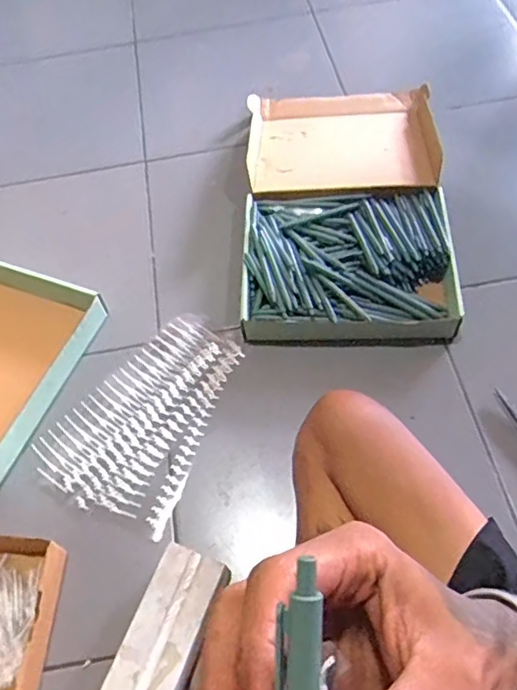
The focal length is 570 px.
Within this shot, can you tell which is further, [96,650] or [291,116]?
[291,116]

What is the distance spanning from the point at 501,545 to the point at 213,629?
1.453 feet

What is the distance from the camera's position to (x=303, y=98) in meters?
1.033

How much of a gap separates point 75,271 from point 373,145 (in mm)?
539

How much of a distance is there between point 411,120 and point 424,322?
0.384 meters

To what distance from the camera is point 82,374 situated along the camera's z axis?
0.808 meters

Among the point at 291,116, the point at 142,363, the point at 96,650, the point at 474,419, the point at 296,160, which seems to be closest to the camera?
the point at 96,650

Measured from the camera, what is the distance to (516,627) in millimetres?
238

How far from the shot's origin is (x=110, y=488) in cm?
72.3

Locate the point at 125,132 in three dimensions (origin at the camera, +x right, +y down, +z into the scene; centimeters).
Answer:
(-26.1, -41.7, 111.1)

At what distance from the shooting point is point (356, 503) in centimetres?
57.2

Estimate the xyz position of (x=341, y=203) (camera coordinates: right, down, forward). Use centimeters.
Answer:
(12.7, -21.6, 86.3)

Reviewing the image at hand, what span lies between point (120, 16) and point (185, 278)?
0.743 m

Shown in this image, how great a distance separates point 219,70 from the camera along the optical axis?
3.647 feet

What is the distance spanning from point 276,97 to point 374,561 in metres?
1.042

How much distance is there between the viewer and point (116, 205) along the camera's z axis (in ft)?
3.248

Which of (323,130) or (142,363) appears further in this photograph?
(323,130)

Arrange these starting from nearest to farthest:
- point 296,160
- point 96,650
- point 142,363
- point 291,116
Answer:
point 96,650, point 142,363, point 296,160, point 291,116

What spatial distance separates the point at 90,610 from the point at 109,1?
125.8 cm

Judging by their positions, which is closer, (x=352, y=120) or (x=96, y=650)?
(x=96, y=650)

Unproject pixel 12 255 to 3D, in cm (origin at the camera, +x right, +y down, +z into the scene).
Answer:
(-42.0, -15.4, 96.7)

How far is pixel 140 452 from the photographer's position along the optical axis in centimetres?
74.7

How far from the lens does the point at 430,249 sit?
801mm
